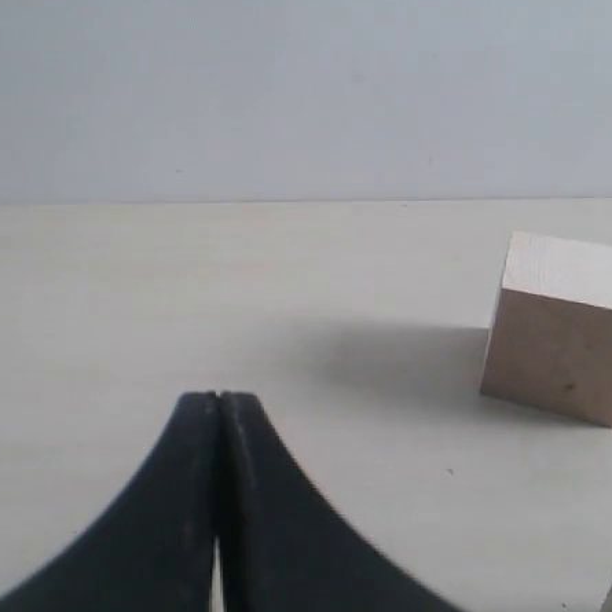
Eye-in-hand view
Can you tell me the distance from the gripper's fingers to the smallest bare wood cube at (575, 310)?
Answer:
330 mm
